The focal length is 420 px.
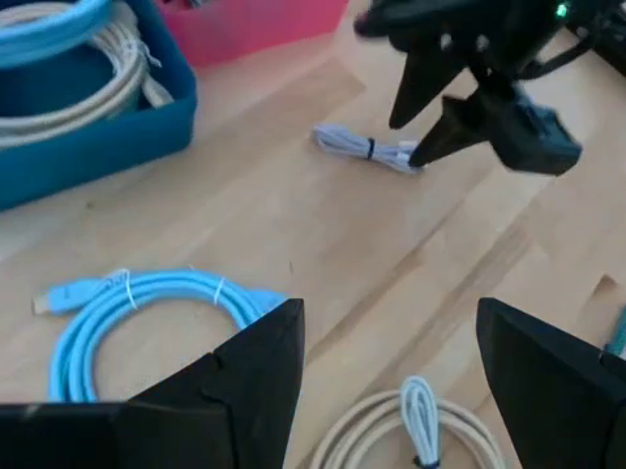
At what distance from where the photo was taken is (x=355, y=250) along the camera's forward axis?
13.45 inches

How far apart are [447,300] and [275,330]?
27.9cm

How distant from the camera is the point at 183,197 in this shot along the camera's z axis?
1.110 ft

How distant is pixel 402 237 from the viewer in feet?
1.16

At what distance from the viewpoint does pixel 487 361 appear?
0.314 ft

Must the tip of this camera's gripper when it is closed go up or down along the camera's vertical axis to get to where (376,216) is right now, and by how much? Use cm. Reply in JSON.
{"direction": "up", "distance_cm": 3.5}

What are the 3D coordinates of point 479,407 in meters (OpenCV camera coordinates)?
(0.126, 0.131, 0.307)

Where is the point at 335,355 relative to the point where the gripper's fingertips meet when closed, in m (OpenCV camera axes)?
(-0.003, 0.068, 0.200)

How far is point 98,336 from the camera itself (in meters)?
0.28

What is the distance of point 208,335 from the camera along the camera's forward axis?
0.987ft

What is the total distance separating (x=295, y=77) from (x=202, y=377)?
1.228 ft

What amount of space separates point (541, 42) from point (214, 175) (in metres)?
0.25

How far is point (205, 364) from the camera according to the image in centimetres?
7.2

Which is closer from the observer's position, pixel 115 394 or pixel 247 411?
pixel 247 411

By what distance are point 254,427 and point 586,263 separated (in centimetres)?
40.0

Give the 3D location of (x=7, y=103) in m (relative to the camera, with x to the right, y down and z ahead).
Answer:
(-0.233, -0.100, 0.343)

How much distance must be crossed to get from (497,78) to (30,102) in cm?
34.5

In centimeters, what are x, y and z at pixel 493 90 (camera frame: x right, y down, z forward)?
(10.6, -8.5, 24.0)

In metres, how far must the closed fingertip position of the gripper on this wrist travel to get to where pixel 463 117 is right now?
0.18

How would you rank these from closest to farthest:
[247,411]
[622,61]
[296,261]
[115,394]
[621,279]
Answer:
[247,411]
[115,394]
[296,261]
[621,279]
[622,61]

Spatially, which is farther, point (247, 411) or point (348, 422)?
point (348, 422)

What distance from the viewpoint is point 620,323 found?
0.35 m

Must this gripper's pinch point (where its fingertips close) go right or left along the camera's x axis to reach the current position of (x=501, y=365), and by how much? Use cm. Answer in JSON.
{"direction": "right", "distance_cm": 2.1}

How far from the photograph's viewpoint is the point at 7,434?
0.125ft

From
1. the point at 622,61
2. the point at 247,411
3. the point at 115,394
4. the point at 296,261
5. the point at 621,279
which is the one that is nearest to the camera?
the point at 247,411

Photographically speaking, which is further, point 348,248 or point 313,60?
point 313,60

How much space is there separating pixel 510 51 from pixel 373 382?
0.24 meters
